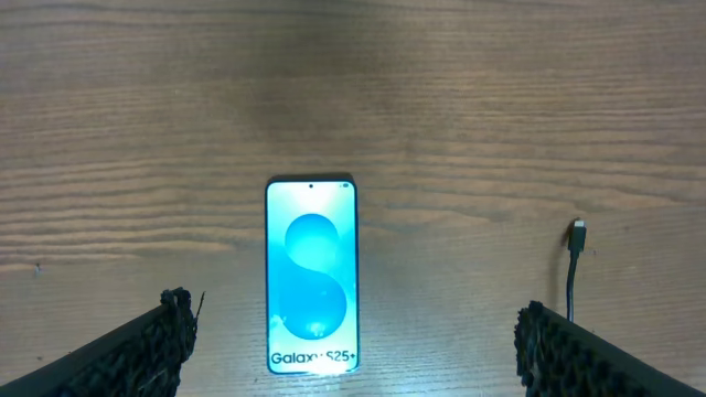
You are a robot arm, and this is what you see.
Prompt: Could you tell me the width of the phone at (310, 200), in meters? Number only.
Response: 0.072

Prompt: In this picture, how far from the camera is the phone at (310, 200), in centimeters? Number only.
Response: 29.3

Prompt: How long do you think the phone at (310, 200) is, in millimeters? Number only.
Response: 161

